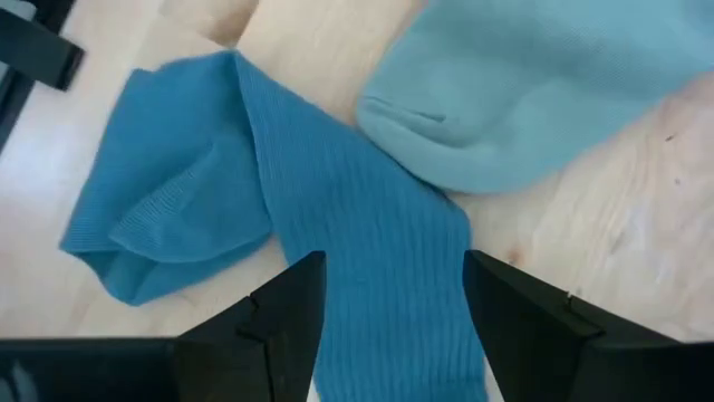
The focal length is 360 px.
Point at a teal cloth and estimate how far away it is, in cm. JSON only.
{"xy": [334, 246], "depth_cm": 15.1}
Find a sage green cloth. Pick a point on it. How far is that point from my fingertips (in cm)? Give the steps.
Where the fingertips would meet: pixel (393, 264), depth ≈ 10.9 cm
Sage green cloth: pixel (524, 91), depth ≈ 15.0 cm
Forward = object depth - fingertip depth = 15.0 - 10.9 = 4.1 cm
Right of the fingertips ≈ 5.9 cm
Down from the fingertips ≈ -6.6 cm
Total distance = sqrt(forward^2 + right^2 + down^2) = sqrt(4.1^2 + 5.9^2 + (-6.6)^2) = 9.8 cm
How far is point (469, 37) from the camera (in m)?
0.153
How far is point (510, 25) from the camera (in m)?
0.150
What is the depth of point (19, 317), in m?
0.191
